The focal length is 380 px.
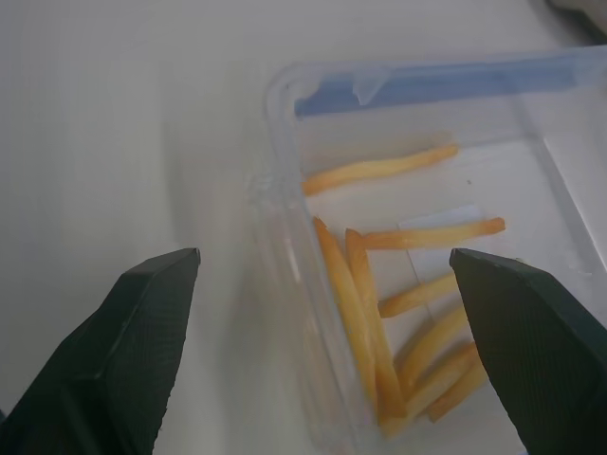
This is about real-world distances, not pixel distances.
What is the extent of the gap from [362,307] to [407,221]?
0.06m

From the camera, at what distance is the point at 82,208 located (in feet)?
0.46

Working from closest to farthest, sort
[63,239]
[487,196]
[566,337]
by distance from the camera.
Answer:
[566,337] → [63,239] → [487,196]

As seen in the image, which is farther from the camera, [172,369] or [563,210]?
[563,210]

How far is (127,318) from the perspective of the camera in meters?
0.06

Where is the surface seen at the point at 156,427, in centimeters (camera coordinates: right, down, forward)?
(-2.7, 3.7, 6.9)

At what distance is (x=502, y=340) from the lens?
0.08 m

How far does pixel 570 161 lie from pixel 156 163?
0.728 ft

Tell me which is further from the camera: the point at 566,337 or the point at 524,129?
the point at 524,129

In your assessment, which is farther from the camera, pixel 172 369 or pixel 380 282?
pixel 380 282

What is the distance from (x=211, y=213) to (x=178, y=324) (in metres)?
0.07

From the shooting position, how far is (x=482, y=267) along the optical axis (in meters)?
0.09

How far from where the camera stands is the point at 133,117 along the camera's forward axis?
0.516 ft

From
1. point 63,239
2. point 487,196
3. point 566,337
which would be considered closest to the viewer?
point 566,337

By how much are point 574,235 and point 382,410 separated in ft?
0.49

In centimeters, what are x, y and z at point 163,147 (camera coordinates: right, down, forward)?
(-5.9, -3.4, 15.6)

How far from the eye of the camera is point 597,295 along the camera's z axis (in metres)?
0.19

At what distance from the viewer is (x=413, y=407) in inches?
5.52

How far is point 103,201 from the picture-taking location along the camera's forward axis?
0.14m

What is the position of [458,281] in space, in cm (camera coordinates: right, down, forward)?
(4.1, 1.4, 9.8)

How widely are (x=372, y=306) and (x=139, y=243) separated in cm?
9.2

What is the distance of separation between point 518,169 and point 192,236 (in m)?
0.18

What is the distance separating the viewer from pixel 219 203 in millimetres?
153
